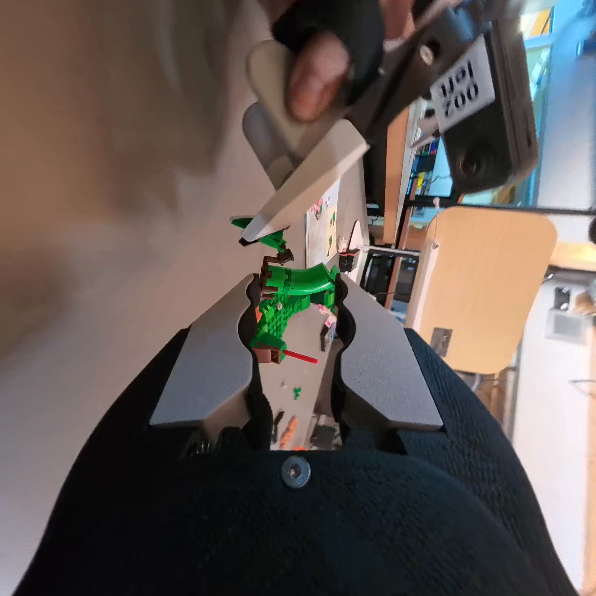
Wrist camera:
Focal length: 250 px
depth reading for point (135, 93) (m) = 0.11
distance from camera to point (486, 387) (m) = 3.97
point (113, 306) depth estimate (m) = 0.12
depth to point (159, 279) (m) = 0.14
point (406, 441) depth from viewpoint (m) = 0.06
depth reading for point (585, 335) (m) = 3.07
